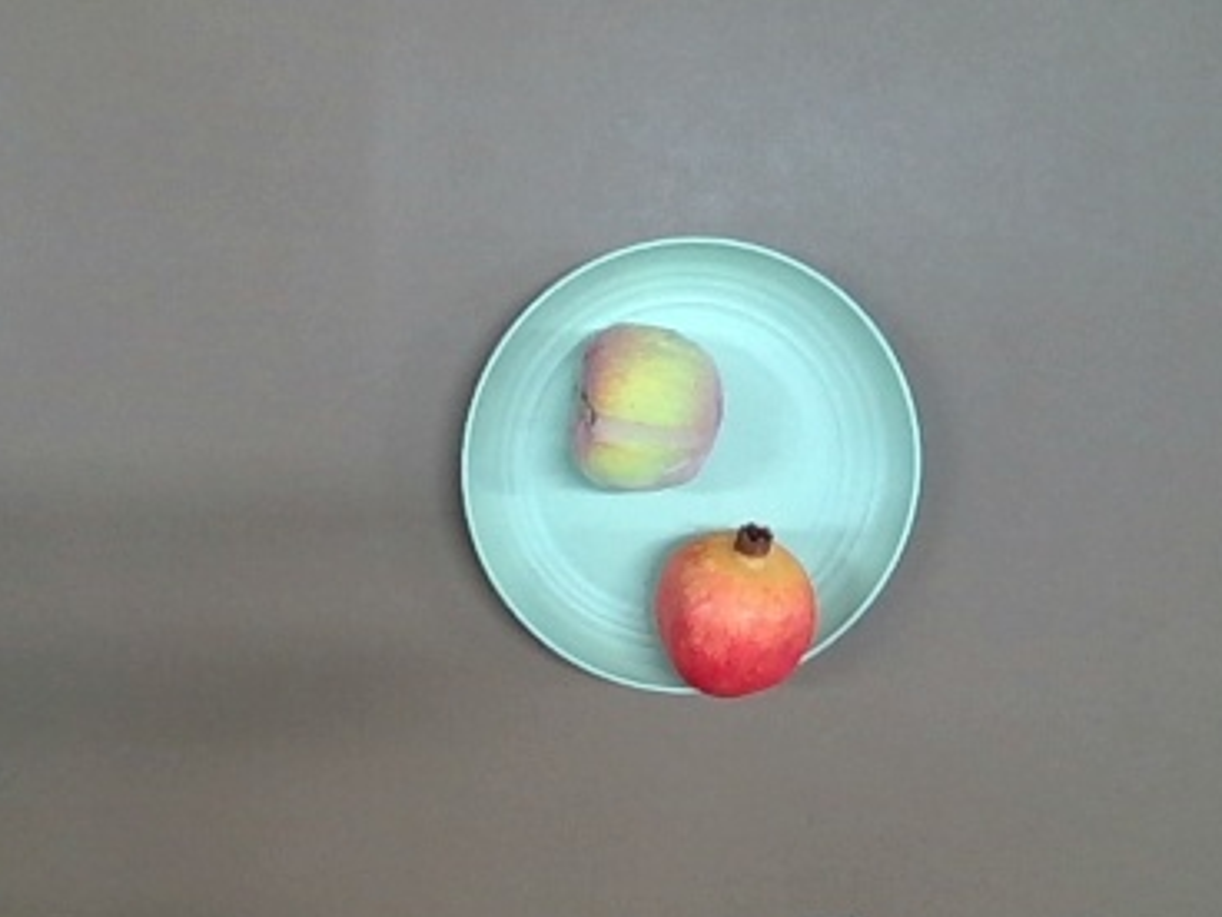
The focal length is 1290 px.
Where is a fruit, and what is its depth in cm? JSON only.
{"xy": [735, 589], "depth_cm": 60.1}
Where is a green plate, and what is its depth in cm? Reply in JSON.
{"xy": [815, 460], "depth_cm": 64.7}
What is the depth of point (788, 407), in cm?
64.5
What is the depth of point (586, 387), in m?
0.596
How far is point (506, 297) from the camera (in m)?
0.643
